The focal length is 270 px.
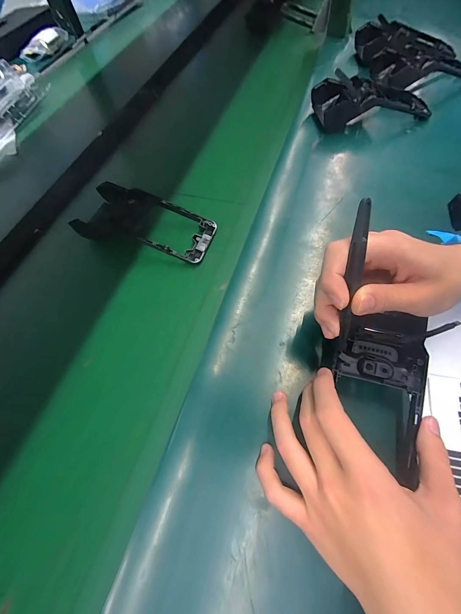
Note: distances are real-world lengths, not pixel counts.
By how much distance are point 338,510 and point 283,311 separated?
0.571ft

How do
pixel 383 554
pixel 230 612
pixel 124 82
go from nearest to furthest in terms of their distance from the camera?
pixel 383 554, pixel 230 612, pixel 124 82

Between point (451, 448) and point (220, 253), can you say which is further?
point (220, 253)

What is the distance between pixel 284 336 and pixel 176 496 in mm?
170

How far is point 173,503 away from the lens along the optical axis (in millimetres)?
214

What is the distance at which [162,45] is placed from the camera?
1.28 m

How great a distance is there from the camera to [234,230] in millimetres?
359

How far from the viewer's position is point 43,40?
0.70 m

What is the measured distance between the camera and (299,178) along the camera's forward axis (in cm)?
38.5

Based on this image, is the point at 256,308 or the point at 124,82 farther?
the point at 124,82

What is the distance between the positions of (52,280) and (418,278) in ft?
1.41

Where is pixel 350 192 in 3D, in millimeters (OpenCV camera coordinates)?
(165, -158, 371)

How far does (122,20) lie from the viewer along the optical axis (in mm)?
839

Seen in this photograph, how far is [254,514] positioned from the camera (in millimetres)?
211

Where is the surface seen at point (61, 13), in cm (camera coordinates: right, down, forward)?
(-44.0, -76.5, 70.5)

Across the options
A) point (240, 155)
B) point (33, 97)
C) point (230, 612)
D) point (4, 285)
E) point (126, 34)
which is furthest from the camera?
point (126, 34)

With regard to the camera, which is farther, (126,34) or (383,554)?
(126,34)

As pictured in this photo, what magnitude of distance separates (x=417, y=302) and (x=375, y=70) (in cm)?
54.4

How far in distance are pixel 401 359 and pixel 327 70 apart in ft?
1.90

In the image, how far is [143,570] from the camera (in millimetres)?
196

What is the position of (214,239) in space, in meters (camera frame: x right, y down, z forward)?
(-0.021, -0.088, 0.353)

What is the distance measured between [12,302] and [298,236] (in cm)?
38.1

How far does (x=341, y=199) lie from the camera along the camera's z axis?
1.201ft
